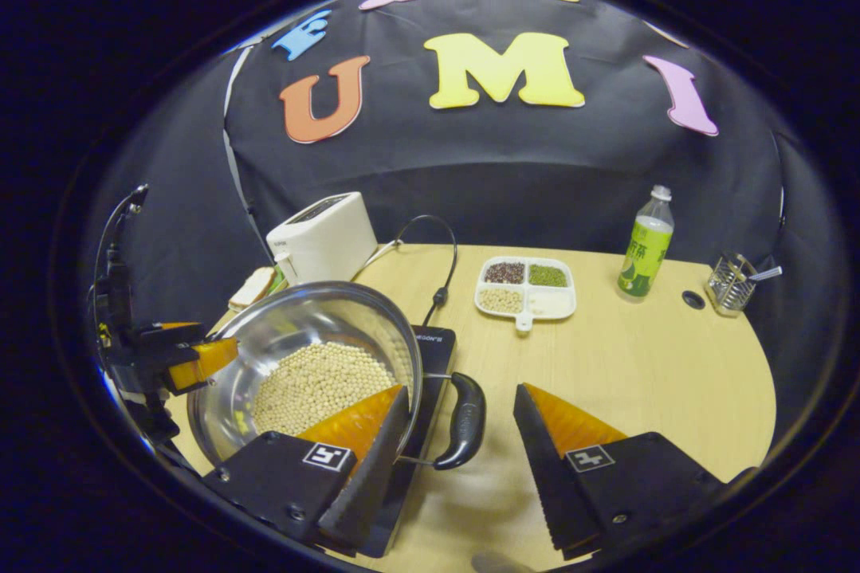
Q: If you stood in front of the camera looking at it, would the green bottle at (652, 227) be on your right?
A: no
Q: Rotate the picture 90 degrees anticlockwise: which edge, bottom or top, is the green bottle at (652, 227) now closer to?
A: top
